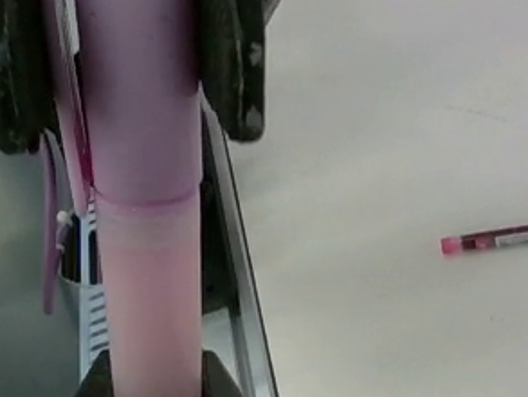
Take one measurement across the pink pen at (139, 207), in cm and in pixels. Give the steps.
Actual size: about 1.3 cm
Opposite edges: (96, 209), (199, 205)
Size in the image = sqrt((199 - 96)^2 + (209 - 205)^2) = 103 px
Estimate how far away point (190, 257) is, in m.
0.097
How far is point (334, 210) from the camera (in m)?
0.464
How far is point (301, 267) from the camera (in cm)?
45.0
